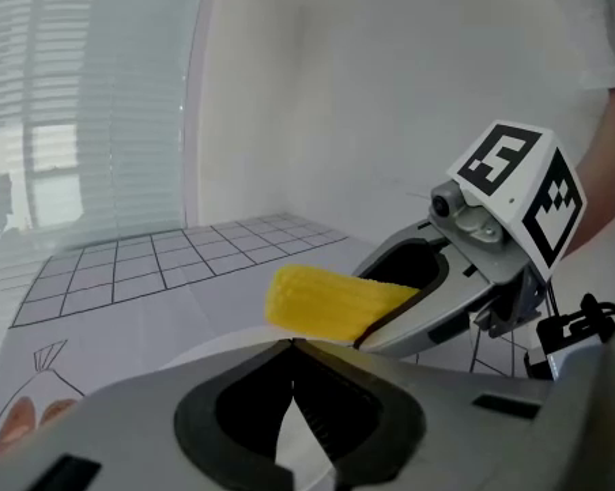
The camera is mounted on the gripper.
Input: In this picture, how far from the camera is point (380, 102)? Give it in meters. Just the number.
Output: 0.365
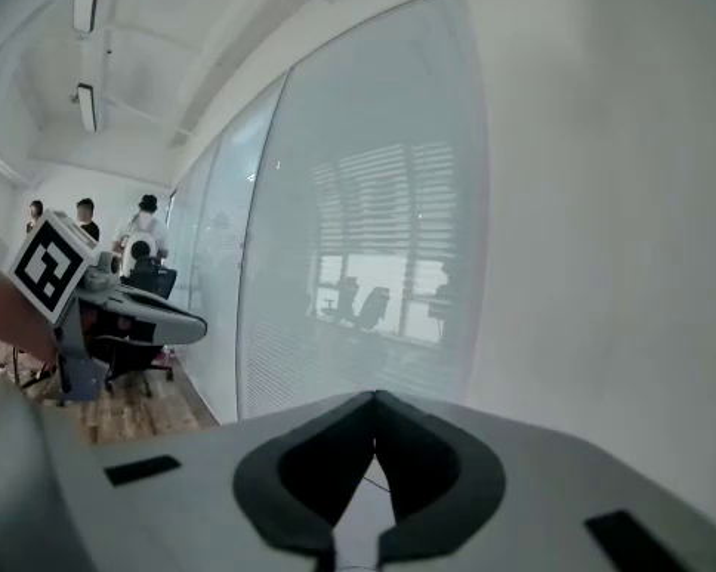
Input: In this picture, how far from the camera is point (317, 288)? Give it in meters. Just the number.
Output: 0.724
